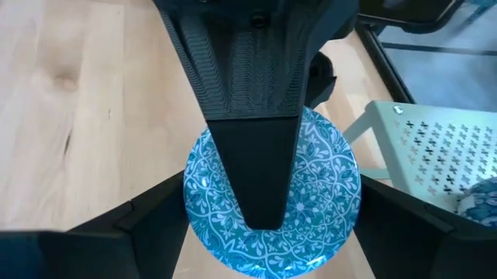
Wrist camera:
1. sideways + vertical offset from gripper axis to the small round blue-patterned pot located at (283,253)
0.2 cm right, then 0.9 cm down
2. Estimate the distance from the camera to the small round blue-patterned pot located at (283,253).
8.2 cm
